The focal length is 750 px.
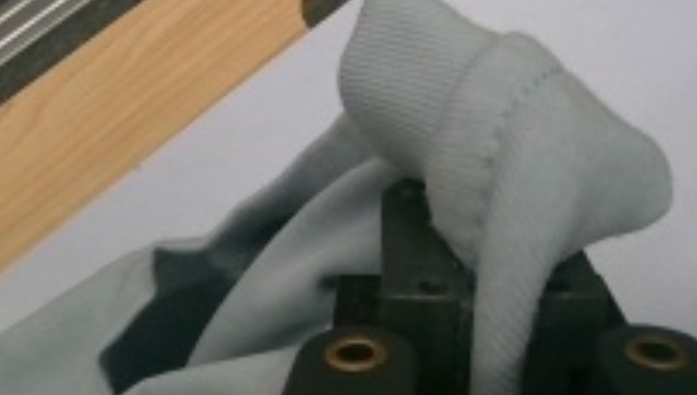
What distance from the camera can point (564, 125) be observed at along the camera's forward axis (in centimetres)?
8.7

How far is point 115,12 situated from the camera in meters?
1.179

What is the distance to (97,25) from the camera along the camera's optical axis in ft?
3.850

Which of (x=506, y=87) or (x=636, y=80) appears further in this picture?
(x=636, y=80)

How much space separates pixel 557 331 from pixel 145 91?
1.225ft

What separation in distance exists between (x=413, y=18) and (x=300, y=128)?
0.285m

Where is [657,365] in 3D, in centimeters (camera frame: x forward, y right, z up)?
(7.0, 3.0, -1.6)

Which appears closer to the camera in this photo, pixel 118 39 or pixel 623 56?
pixel 623 56

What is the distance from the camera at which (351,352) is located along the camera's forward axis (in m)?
0.076

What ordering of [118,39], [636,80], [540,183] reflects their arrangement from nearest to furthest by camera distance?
[540,183] → [636,80] → [118,39]

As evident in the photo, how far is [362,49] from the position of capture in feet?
0.332

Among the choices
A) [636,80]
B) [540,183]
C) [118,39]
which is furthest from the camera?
[118,39]

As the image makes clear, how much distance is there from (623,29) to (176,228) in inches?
9.77

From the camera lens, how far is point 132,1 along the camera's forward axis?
3.880 feet

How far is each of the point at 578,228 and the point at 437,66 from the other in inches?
1.05

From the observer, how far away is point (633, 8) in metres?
0.383

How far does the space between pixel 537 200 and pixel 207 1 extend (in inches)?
15.23

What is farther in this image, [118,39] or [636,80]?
[118,39]

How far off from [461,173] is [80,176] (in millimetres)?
353

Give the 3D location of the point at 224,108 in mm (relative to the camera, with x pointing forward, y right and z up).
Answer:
(389, -63, 46)

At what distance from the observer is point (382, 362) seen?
0.240 feet

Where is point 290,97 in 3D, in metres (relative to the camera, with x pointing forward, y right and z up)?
(0.387, -0.030, 0.051)

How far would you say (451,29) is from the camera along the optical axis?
9.5cm
